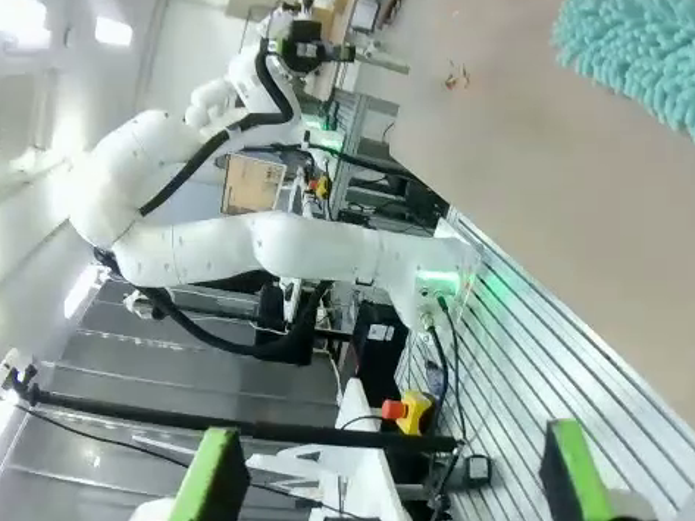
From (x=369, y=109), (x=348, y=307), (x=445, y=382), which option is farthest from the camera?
(x=348, y=307)

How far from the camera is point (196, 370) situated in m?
4.610

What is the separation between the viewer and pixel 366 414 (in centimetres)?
107.3

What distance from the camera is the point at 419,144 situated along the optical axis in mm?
935

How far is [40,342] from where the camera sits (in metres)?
3.752

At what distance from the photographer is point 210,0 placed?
17.937 ft

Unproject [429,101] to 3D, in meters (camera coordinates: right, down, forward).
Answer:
(0.145, -0.287, 0.920)

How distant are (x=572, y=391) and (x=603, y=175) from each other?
309 mm

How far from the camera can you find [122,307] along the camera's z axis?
487.8 centimetres

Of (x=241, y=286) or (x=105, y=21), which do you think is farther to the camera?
(x=241, y=286)

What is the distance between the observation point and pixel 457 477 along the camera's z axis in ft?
2.684

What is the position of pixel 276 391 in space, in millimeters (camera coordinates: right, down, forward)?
(-657, 1195, 4750)

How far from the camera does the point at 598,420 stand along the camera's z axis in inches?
21.76

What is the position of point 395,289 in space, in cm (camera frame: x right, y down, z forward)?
(9.0, 5.5, 98.7)

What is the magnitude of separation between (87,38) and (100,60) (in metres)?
0.475

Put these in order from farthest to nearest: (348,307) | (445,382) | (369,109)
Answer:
1. (348,307)
2. (369,109)
3. (445,382)

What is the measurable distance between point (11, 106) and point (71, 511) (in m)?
2.616

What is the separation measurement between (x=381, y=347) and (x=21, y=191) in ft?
8.159

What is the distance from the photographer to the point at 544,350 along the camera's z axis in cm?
69.5

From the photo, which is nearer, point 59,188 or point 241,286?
point 59,188

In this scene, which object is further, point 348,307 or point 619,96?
point 348,307

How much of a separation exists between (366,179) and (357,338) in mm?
924

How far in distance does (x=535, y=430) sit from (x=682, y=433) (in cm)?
26.4
